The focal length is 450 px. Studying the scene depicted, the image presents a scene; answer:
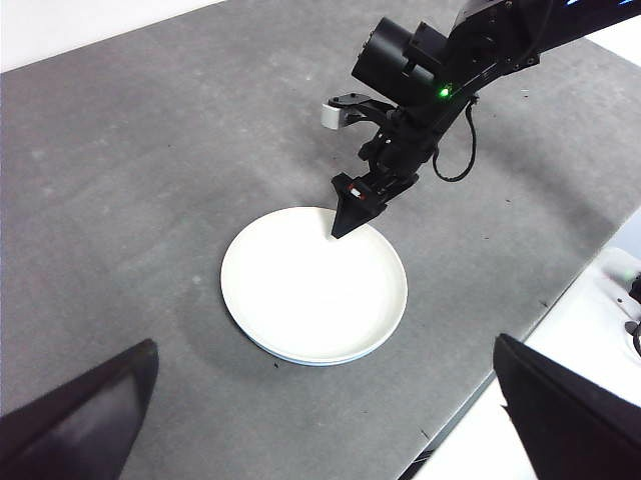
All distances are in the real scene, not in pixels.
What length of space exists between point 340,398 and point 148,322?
0.700 ft

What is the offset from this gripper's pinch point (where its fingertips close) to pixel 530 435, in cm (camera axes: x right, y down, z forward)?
(4.5, 1.4, -2.0)

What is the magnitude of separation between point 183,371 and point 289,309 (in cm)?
12.3

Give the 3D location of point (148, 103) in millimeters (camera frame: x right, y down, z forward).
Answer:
(-268, -205, 683)

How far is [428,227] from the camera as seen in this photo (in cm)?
58.9

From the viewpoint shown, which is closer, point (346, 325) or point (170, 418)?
point (170, 418)

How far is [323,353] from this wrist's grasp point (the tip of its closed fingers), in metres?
0.354

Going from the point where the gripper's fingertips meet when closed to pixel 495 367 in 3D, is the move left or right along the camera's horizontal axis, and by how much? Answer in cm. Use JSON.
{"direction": "right", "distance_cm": 4.3}

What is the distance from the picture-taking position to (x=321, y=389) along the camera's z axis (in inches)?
17.86

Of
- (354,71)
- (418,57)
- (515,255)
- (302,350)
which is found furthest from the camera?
(515,255)

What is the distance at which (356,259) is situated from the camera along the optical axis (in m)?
0.536

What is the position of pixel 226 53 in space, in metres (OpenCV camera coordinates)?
(-0.172, -0.319, 0.777)

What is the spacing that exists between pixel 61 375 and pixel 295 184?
344mm

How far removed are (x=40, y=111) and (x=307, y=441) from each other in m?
0.585

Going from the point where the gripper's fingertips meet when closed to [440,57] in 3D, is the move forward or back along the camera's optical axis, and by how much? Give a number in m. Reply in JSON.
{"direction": "forward", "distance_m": 0.269}

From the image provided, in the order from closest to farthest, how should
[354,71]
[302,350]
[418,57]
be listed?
1. [418,57]
2. [354,71]
3. [302,350]

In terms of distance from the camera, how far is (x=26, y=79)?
0.689 m

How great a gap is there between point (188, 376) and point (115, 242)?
192 millimetres

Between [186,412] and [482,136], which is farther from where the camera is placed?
[482,136]

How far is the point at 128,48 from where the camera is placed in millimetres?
759

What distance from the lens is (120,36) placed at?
2.546ft

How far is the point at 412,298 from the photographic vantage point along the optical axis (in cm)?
52.6

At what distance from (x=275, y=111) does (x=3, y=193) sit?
0.375 metres

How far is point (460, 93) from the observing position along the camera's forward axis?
40.4cm

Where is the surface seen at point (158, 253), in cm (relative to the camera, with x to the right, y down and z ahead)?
(-19.7, 1.5, 52.9)

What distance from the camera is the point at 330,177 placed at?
2.061ft

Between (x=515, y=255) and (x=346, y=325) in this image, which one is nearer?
(x=346, y=325)
